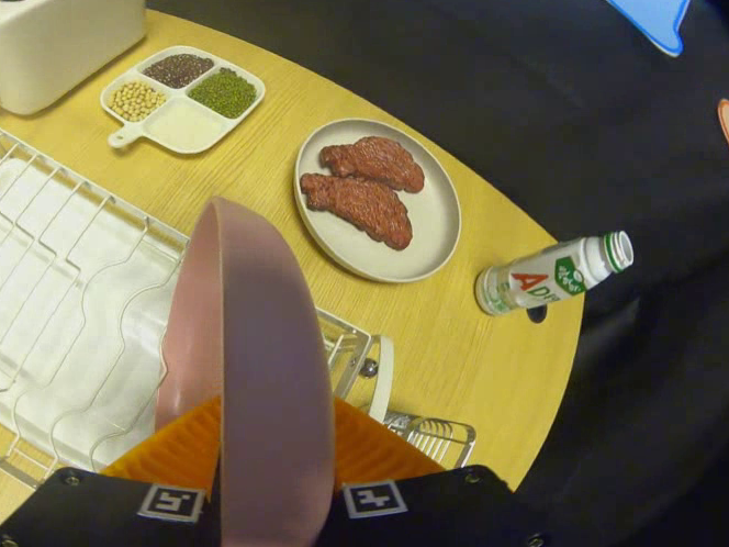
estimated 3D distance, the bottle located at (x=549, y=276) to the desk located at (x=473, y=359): 13.4 centimetres.
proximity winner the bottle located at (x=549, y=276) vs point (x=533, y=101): The bottle located at (x=549, y=276).
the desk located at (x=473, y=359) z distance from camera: 38.2 centimetres.
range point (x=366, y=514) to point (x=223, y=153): 36.6 centimetres.
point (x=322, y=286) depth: 32.9 centimetres.
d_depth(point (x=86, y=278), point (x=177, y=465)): 15.5 centimetres.
